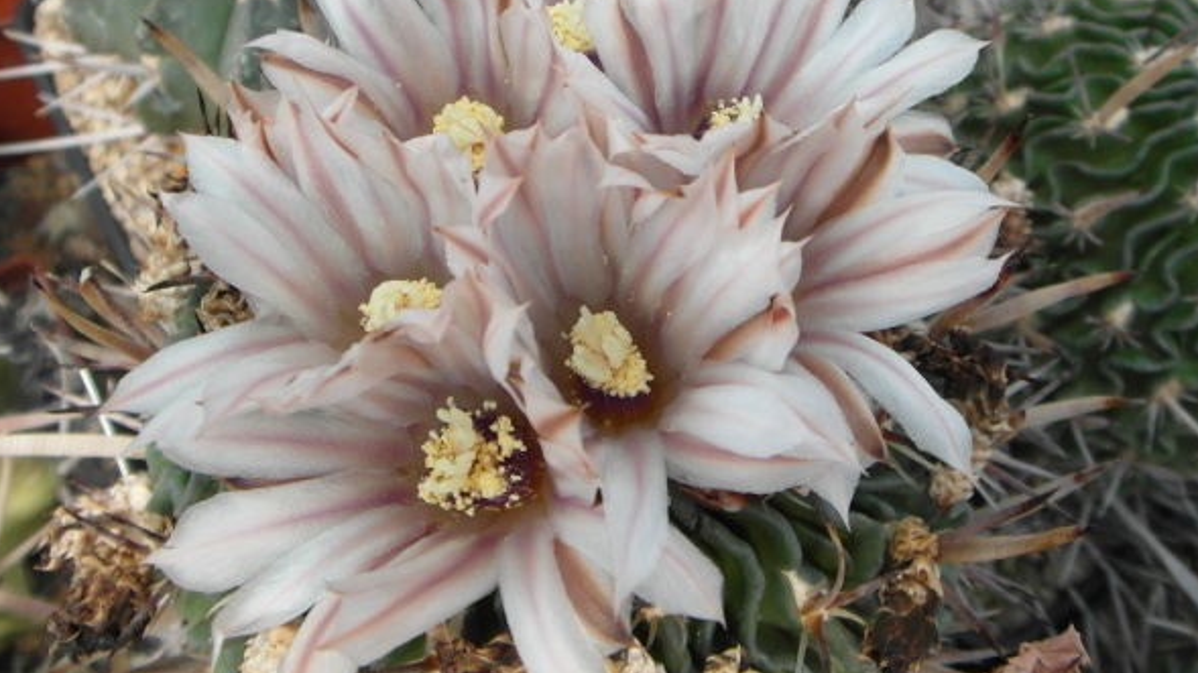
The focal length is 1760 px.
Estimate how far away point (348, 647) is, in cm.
14.6
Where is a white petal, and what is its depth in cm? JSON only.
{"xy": [265, 527], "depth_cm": 15.5}
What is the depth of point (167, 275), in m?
0.192
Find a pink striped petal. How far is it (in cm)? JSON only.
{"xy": [293, 446], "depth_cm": 15.8}
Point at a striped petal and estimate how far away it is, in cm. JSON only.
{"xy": [554, 643], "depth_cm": 14.8}
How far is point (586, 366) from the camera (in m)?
0.162
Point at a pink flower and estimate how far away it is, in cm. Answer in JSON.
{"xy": [424, 521], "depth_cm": 16.2}
